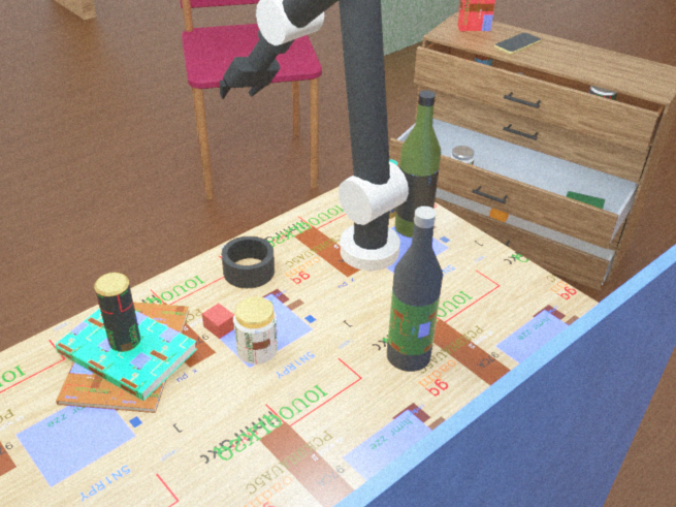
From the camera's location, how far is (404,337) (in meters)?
1.214

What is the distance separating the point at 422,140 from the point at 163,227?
1.388m

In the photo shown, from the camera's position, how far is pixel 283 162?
9.498 ft

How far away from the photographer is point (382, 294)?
1406mm

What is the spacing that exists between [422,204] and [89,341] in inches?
26.34

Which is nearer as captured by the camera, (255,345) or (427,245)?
(427,245)

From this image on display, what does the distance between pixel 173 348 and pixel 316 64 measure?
1498 mm

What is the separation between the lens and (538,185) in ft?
7.716

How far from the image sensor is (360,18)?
3.935ft

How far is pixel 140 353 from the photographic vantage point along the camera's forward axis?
4.061 feet

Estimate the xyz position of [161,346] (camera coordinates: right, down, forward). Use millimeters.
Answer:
(-293, 154, 1251)

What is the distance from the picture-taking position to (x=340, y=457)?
1127 mm

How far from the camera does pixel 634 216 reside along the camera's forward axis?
7.578 ft

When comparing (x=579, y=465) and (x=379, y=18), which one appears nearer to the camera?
(x=379, y=18)

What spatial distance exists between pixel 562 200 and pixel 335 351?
107.7 centimetres

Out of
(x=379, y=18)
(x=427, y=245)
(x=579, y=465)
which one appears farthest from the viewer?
(x=579, y=465)

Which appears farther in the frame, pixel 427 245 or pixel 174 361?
pixel 174 361

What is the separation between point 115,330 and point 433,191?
0.657 meters

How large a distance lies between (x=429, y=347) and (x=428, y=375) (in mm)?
49

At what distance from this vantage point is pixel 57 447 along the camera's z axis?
1.129 meters

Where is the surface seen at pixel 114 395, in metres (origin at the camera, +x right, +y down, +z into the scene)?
(-0.356, 0.226, 1.194)

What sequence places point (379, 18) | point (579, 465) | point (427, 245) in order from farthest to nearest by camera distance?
point (579, 465) > point (379, 18) > point (427, 245)

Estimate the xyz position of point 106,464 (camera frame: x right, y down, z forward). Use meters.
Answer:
(-0.342, 0.311, 1.109)
